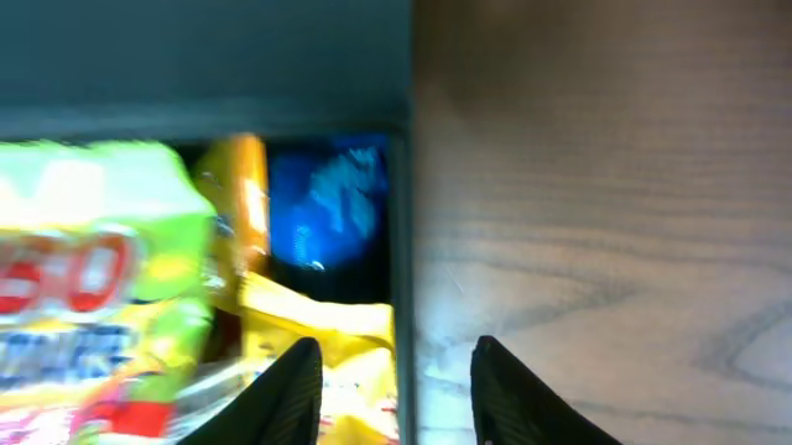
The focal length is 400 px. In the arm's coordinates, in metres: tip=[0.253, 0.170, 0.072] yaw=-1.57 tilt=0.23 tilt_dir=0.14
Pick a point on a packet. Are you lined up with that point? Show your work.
Packet: pixel (105, 216)
Where the gripper would land: (396, 303)
Gap right in the image ≈ -0.087 m
Gap up in the image ≈ 0.030 m
Image right, in the arm's axes = (cos(yaw), sin(yaw)) = (cos(-1.57), sin(-1.57)) = (0.001, -1.000)
Image up, in the arm's axes = (-sin(yaw), cos(yaw)) = (1.000, 0.001)
Move = gap right × image right + gap up × image up = -0.087 × (0.001, -1.000) + 0.030 × (1.000, 0.001) = (0.030, 0.087) m
Goal = tip + move = (0.253, 0.170) + (0.030, 0.087) = (0.283, 0.257) m
Length of the move = √(0.030² + 0.087²) = 0.092 m
Lined up (within 0.02 m)? 0.092 ≥ 0.02, so no
